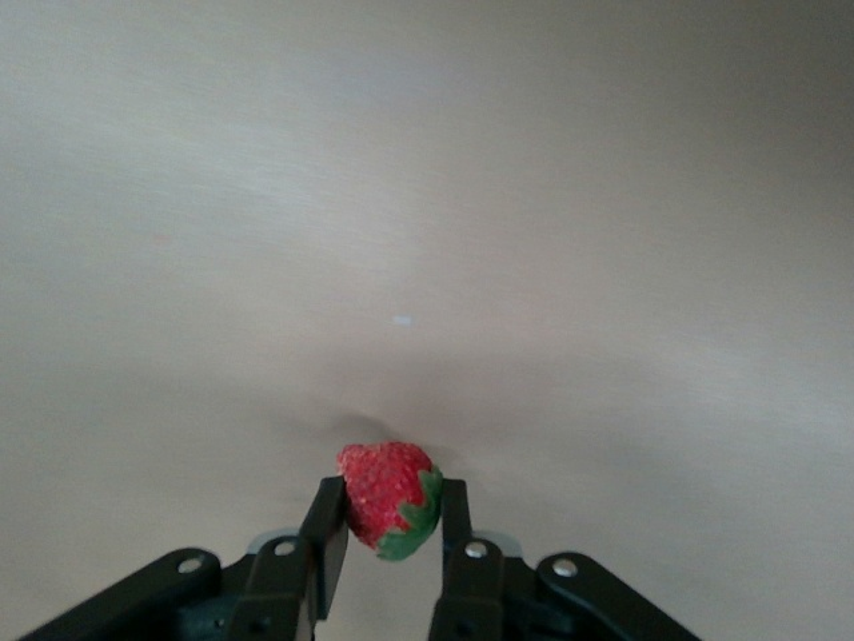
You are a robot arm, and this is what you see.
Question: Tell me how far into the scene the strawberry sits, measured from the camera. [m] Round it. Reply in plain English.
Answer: Roughly 0.14 metres.

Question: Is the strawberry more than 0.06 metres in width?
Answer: Nope.

